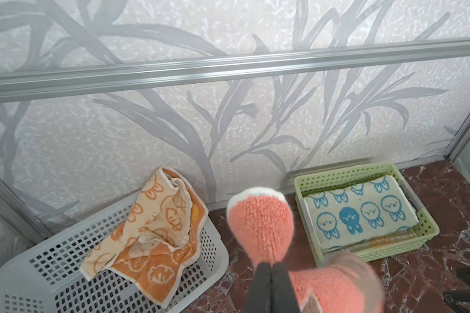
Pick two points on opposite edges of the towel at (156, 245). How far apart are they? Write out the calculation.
True size ≈ 16.2 cm
Endpoints: (125, 220), (184, 268)
Apparent size = √((184 − 125)² + (268 − 220)²) = 76 px
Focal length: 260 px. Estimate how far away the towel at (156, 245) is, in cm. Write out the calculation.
Distance = focal length × true size ÷ apparent size = 260 × 16.2 ÷ 76 = 55.4 cm
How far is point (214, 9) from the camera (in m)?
0.417
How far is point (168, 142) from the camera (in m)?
0.555
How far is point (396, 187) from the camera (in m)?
0.664
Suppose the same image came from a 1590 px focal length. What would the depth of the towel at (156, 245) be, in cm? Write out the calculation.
Distance = focal length × true size ÷ apparent size = 1590 × 16.2 ÷ 76 = 338.9 cm
